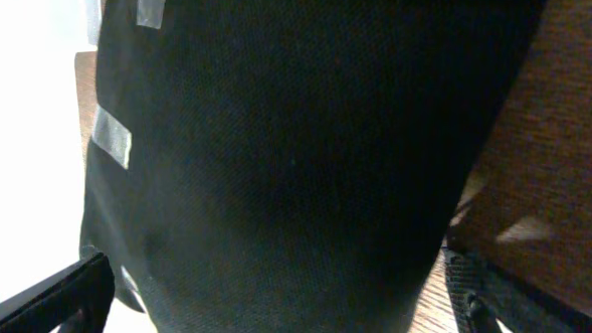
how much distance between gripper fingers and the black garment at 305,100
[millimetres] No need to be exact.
53
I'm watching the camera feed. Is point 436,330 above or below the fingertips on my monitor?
below
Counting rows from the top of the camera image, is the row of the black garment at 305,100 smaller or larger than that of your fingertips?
smaller
